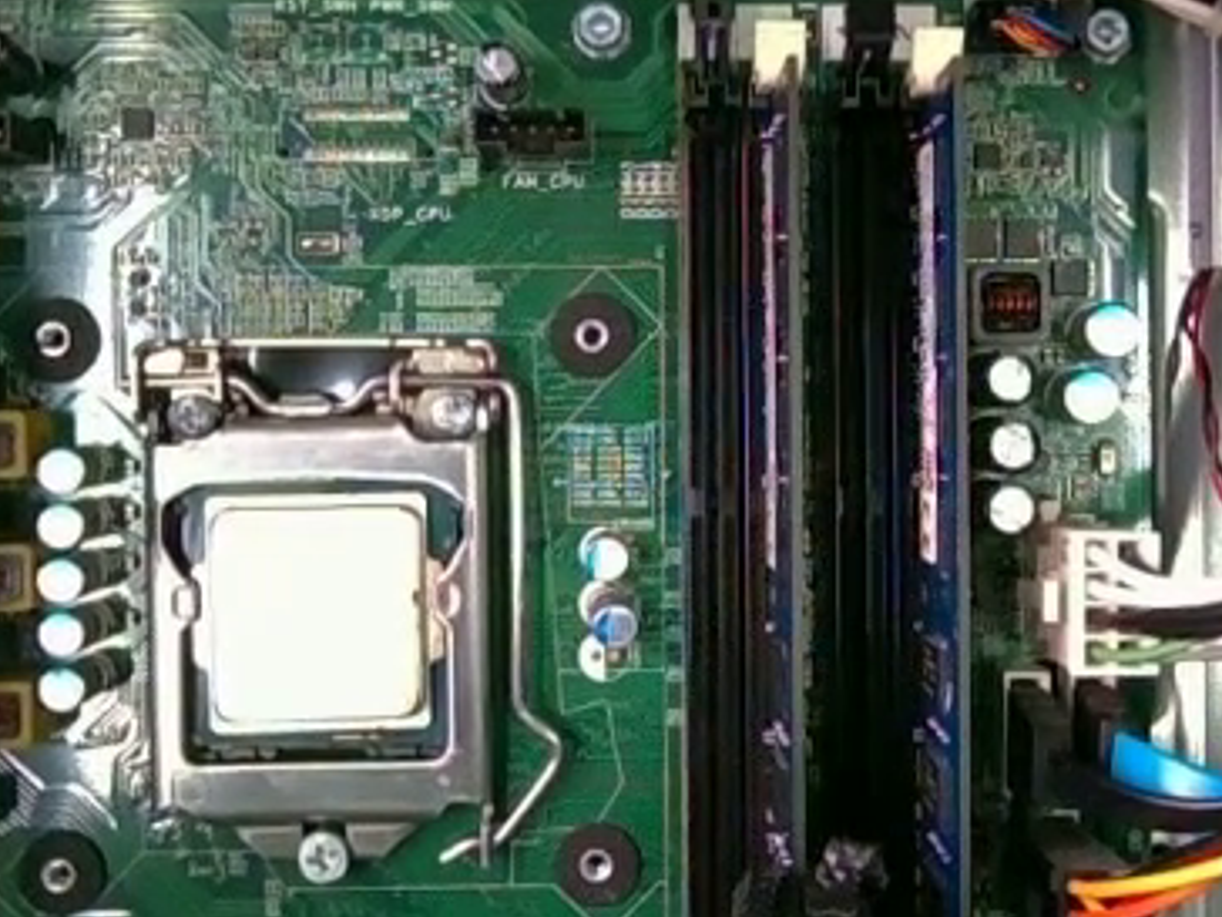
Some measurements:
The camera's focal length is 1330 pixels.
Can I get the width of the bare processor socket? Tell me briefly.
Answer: Around 4.7 centimeters, I'd say.
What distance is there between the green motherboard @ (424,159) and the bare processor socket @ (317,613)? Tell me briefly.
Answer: Around 6.5 centimeters.
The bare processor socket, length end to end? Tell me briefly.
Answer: around 6.6 centimeters
